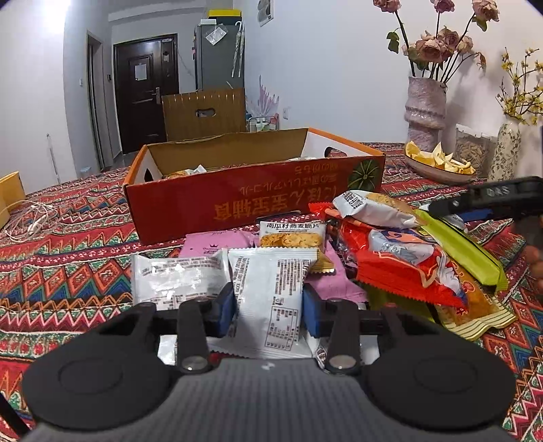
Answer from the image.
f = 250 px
Prompt: Camera-to-grey fridge @ [219, 56] range? Round it.
Response: Approximately 241 cm.

Prompt: Camera-to-bright patterned cloth @ [68, 231] range? Round it.
Response: Approximately 28 cm.

Prompt: If I'm looking through this camera, how far away is pixel [142, 32]? Round it.
Response: Approximately 302 cm.

Prompt: Estimate the camera's range to pixel [436, 177]. Round it.
Response: Approximately 43 cm.

Prompt: delta depth pixel [171, 114] vs pixel [183, 177]? Round it.
Response: Approximately 78 cm.

Prompt: In terms of distance to the camera, which is greater: pixel [454, 329] or pixel [298, 195]?
Response: Pixel [298, 195].

Prompt: Camera distance of pixel [132, 72]? Round it.
Response: Approximately 336 cm.

